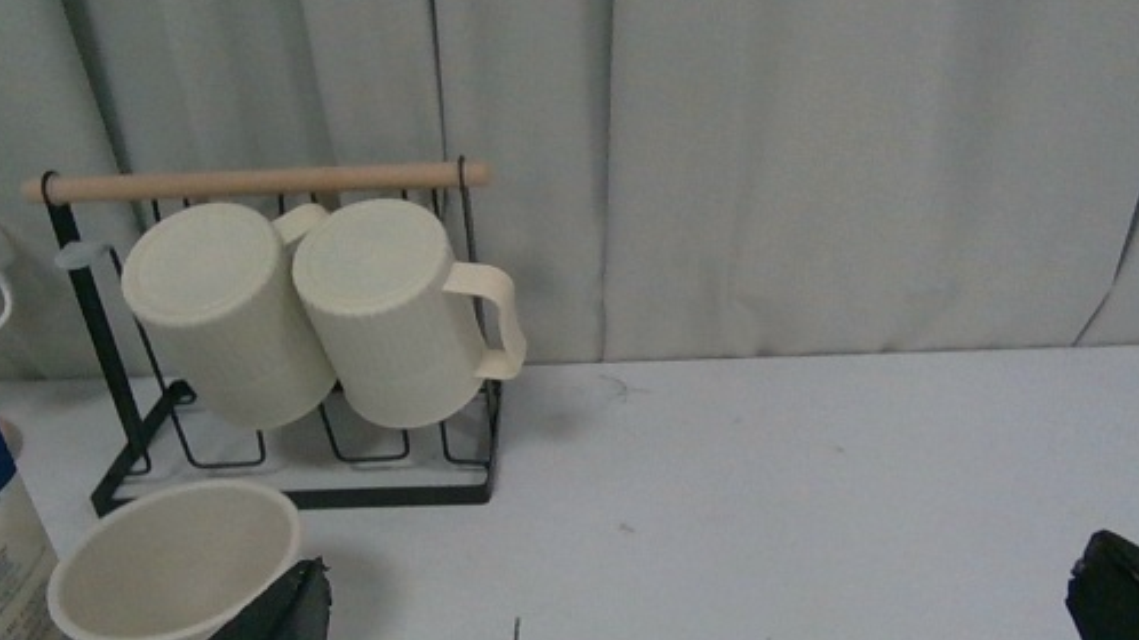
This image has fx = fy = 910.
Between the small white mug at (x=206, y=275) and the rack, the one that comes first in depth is the small white mug.
